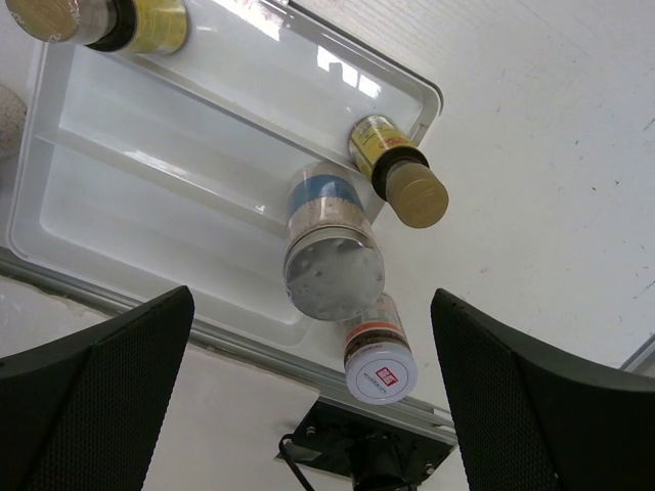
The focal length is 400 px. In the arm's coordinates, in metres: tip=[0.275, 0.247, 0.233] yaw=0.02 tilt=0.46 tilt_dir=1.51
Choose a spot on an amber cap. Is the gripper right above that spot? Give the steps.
Amber cap: pixel (417, 194)
Going straight down, the gripper lands at: (311, 208)
Offset right in the image ≈ 0.053 m
Offset up in the image ≈ 0.020 m
Image right, in the arm's axes = (cos(yaw), sin(yaw)) = (cos(0.02), sin(0.02)) = (1.000, 0.020)
Image up, in the arm's axes = (-sin(yaw), cos(yaw)) = (-0.020, 1.000)
Move = offset right * image right + offset up * image up = 0.053 * (1.000, 0.020) + 0.020 * (-0.020, 1.000) = (0.053, 0.021) m
Target = tip + move = (0.275, 0.247) + (0.053, 0.021) = (0.328, 0.268) m
Distance to move = sqrt(0.053^2 + 0.021^2) = 0.057 m
Lined up (within 0.02 m)? 0.057 >= 0.02, so no
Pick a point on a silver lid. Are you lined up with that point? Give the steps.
Silver lid: pixel (335, 265)
Going straight down, the gripper lands at: (311, 208)
Offset right in the image ≈ 0.013 m
Offset up in the image ≈ -0.020 m
Image right, in the arm's axes = (cos(yaw), sin(yaw)) = (cos(0.02), sin(0.02)) = (1.000, 0.020)
Image up, in the arm's axes = (-sin(yaw), cos(yaw)) = (-0.020, 1.000)
Move = offset right * image right + offset up * image up = 0.013 * (1.000, 0.020) + (-0.020) * (-0.020, 1.000) = (0.013, -0.020) m
Target = tip + move = (0.275, 0.247) + (0.013, -0.020) = (0.288, 0.227) m
Distance to move = sqrt(0.013^2 + (-0.020)^2) = 0.024 m
Lined up (within 0.02 m)? 0.024 >= 0.02, so no
